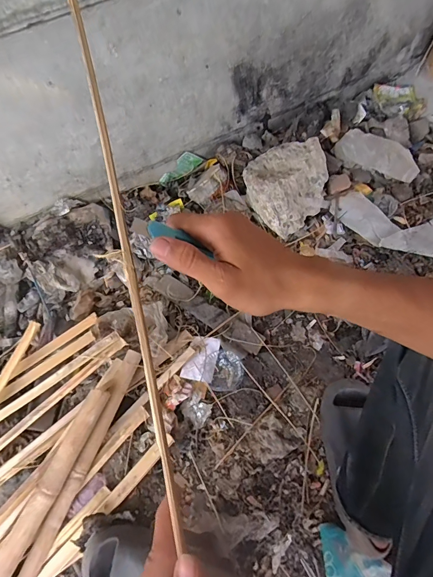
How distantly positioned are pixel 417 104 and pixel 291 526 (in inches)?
43.53

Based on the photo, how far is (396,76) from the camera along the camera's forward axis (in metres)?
1.031

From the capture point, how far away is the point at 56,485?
66.4 cm

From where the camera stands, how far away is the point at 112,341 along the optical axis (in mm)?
748

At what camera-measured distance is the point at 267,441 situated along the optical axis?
704mm

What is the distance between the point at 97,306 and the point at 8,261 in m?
0.242

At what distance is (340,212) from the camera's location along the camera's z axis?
0.929 m

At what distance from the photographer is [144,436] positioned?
734mm

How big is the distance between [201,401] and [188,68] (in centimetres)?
70.7

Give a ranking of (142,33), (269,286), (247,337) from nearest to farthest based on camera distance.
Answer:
(269,286) < (142,33) < (247,337)

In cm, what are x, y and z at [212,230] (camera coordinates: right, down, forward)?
(-0.4, -4.8, 28.9)

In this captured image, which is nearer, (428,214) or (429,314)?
(429,314)

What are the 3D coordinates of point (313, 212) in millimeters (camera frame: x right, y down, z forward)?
(252, -198, 916)

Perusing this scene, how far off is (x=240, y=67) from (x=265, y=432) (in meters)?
0.793

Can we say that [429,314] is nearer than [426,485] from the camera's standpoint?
Yes

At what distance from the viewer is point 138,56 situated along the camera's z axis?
0.680m

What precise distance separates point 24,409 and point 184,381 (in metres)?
0.357

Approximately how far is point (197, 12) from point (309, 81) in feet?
1.250

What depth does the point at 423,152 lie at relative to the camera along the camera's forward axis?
96.9 centimetres

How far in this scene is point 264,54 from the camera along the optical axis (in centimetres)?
79.1

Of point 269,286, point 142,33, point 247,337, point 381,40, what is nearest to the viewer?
point 269,286

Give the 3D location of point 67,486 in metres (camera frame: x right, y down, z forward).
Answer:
(-0.285, 0.378, 0.674)

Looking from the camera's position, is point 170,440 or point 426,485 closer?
point 426,485
